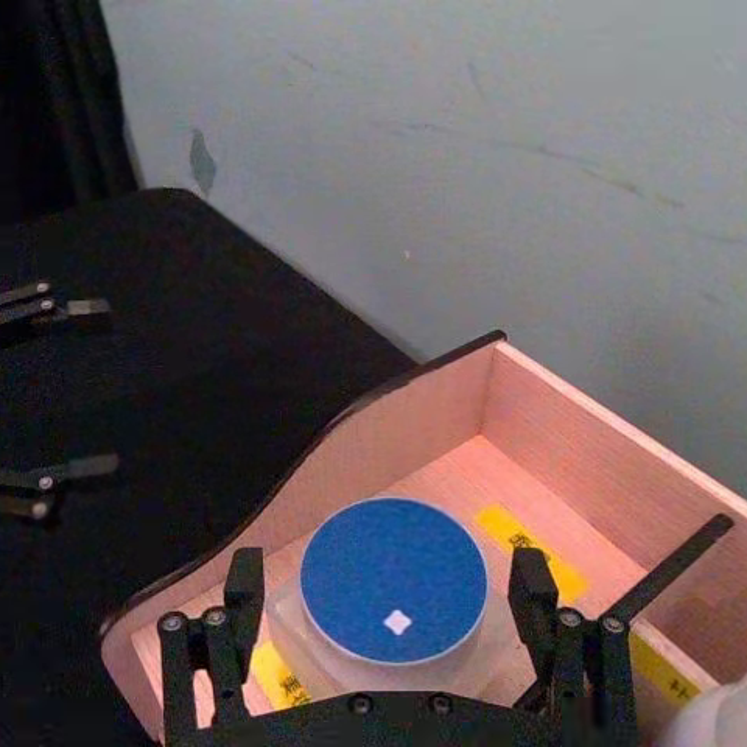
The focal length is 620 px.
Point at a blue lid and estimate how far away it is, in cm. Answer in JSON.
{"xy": [394, 562], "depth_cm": 17.0}
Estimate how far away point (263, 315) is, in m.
0.522
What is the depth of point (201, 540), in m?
0.347
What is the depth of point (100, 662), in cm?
29.2
